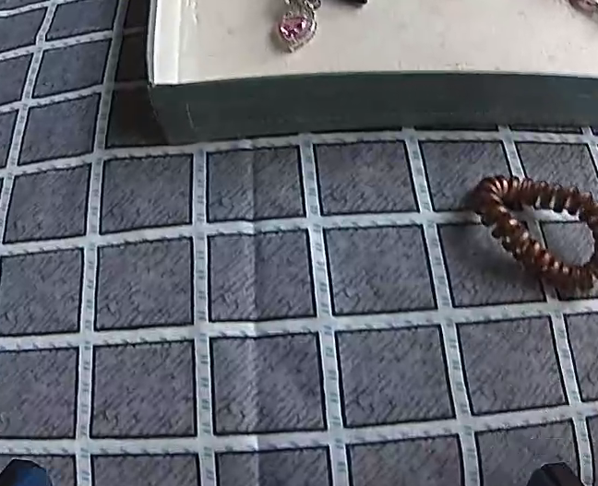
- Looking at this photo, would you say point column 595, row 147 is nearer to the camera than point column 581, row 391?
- no
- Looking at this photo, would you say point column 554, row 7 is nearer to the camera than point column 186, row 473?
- no
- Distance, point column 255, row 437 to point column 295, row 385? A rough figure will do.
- 2 cm
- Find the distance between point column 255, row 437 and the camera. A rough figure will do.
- 18 cm
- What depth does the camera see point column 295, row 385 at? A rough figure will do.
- 18 cm
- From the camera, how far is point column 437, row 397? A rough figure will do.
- 18 cm
